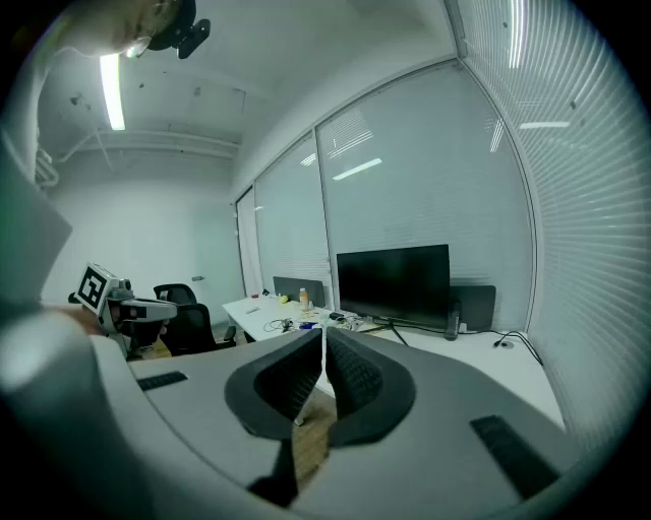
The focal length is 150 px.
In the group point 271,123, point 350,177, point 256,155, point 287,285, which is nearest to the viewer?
point 350,177

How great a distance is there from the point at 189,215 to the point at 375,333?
336.6cm

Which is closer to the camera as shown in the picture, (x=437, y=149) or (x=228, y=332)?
(x=437, y=149)

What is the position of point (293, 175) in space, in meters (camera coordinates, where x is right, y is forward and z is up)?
(-0.336, 1.431, 0.829)

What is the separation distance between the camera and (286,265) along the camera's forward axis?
1.599 m

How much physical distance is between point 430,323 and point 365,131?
4.026 feet

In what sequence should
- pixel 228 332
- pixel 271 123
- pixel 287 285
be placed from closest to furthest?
pixel 228 332, pixel 287 285, pixel 271 123

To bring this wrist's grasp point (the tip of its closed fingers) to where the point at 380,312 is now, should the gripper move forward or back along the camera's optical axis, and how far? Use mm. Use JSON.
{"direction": "forward", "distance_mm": 655}

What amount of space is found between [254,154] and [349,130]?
1837 mm

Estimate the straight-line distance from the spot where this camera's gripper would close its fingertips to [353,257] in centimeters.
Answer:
78.3

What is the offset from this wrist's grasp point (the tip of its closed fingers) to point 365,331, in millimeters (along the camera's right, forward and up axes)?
(230, 710, -376)

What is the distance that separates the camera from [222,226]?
8.585 ft

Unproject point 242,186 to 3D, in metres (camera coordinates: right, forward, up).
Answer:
(-1.492, 2.395, 1.256)

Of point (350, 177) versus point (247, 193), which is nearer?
point (350, 177)

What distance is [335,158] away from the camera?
3.525 feet

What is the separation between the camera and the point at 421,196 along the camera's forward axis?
0.724m

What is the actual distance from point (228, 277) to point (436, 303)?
3.136 m

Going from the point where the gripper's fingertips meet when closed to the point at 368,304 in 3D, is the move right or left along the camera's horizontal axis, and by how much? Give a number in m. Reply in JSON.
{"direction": "right", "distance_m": 0.239}

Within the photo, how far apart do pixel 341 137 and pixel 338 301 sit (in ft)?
4.220

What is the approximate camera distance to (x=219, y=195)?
2599 mm

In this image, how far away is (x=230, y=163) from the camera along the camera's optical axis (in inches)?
108.08

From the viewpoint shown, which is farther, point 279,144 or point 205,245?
point 205,245

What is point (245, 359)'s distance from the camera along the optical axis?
0.055 meters

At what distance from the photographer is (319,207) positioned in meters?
1.216

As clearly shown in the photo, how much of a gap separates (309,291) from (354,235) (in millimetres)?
654

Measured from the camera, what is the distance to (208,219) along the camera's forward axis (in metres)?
2.450

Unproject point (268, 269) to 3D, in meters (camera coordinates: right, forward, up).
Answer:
(-0.754, 1.903, -0.164)
